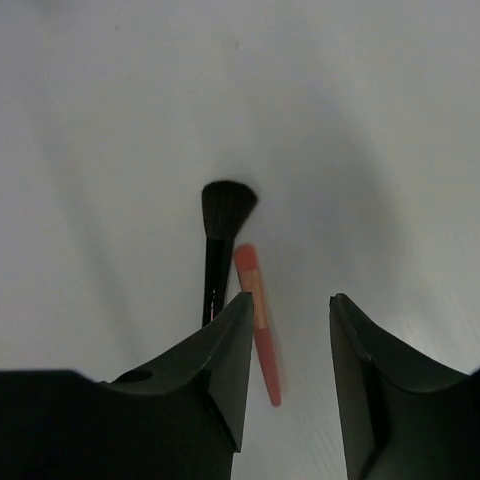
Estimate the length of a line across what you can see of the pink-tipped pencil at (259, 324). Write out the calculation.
Physical size ≈ 10.8 cm
Endpoints: (243, 245), (276, 406)
Size in pixels = √((276 − 243)² + (406 − 245)²) = 164 px
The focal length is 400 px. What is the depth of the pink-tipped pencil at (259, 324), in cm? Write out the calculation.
Depth = focal length × physical size / size in pixels = 400 × 10.8 / 164 = 26.3 cm
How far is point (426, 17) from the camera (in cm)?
25.2
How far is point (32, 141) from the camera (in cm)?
29.1
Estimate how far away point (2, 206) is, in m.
0.29
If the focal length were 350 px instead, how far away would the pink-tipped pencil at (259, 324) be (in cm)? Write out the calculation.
Depth = focal length × physical size / size in pixels = 350 × 10.8 / 164 = 23.0 cm
